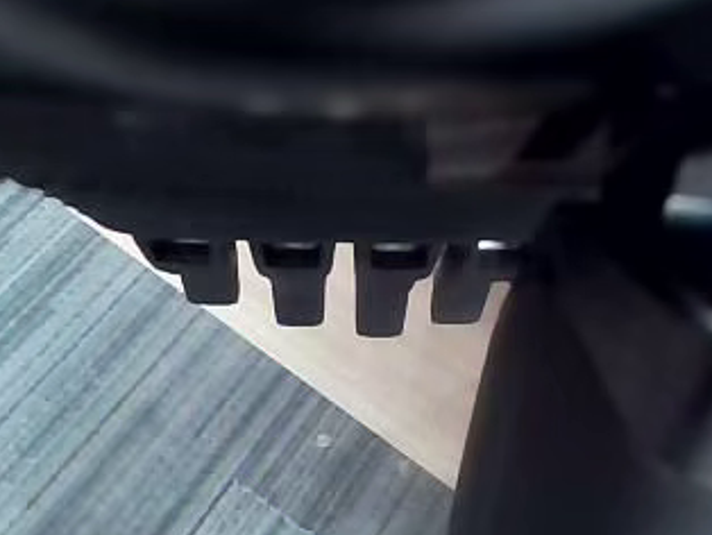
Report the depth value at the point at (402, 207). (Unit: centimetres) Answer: 6.0
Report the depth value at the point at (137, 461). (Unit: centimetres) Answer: 55.3
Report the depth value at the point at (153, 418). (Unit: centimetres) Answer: 57.5
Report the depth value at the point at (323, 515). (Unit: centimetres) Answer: 57.4
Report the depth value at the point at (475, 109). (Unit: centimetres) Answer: 4.7
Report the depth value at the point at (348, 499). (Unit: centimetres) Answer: 58.8
